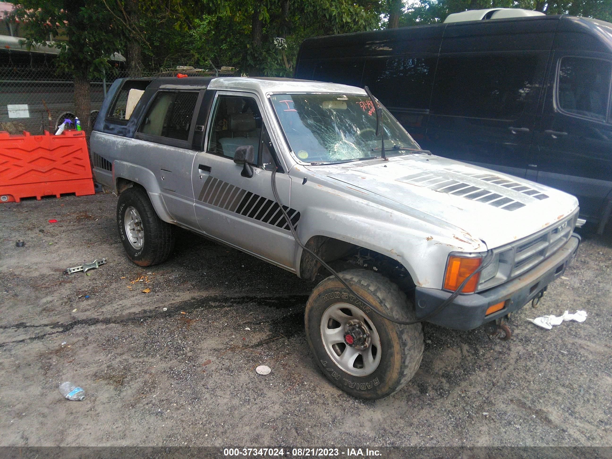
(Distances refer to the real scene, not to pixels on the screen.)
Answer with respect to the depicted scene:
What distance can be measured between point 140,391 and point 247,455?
0.93 m

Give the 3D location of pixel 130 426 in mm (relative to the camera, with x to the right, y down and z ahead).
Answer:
(-1045, 1175, 2639)

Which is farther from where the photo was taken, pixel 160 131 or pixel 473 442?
pixel 160 131

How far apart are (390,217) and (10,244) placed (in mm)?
5140

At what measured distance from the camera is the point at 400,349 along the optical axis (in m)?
2.61

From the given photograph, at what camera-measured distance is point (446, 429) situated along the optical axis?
2.69 m

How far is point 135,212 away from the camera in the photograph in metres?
4.77

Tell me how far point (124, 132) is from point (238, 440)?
138 inches

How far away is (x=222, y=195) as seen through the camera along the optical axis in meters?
3.71

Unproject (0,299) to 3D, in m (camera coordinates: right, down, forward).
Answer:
(-2.88, 0.65, 4.17)

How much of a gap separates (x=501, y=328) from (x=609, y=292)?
2.30 m

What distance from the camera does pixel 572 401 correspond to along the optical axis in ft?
9.68

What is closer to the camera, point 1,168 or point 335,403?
point 335,403

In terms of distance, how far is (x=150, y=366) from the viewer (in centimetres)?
321

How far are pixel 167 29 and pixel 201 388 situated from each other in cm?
1356

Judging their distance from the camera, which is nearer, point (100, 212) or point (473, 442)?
point (473, 442)

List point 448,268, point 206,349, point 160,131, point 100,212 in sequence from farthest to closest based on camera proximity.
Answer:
point 100,212
point 160,131
point 206,349
point 448,268

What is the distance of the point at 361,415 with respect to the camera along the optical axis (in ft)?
9.14

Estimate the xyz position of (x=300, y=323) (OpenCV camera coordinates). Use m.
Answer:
(-0.05, 0.82, 3.85)

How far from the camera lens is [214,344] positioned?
11.5ft

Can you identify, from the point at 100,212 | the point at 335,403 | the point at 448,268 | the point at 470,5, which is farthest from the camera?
the point at 470,5

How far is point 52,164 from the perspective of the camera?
7.54m

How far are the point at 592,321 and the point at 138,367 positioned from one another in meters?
3.82
